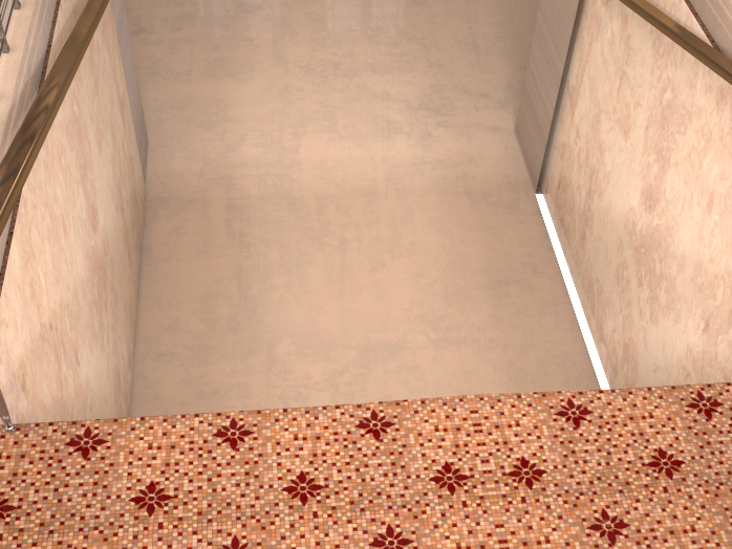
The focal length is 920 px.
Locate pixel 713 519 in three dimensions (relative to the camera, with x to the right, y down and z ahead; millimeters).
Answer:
(1327, 930, 3421)

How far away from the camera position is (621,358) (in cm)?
746

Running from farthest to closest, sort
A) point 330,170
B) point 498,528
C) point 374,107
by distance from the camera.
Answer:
point 374,107, point 330,170, point 498,528

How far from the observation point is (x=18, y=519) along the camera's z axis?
3318mm

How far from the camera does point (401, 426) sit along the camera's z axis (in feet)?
12.1

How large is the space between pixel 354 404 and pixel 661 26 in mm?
3716

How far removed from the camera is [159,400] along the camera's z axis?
7.46 metres

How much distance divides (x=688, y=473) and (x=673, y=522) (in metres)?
0.25

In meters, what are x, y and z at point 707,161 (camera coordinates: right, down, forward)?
(2.17, -0.71, 5.95)

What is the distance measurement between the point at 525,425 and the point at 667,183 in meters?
3.43

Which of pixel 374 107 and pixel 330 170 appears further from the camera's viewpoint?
pixel 374 107

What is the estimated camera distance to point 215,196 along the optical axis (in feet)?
30.6

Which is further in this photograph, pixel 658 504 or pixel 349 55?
pixel 349 55

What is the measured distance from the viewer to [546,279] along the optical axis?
28.4 feet

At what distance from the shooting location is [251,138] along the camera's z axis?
10.0 meters

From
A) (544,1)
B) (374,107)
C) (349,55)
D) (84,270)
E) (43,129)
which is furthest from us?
(349,55)

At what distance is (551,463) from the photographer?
358cm

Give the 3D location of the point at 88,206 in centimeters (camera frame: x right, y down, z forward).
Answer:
(-185, -44, 631)

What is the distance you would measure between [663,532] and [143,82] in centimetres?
871

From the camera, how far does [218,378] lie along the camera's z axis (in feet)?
25.1

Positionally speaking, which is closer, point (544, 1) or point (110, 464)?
point (110, 464)

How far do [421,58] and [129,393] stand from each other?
5.81 metres

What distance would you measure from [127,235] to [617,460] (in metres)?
5.36
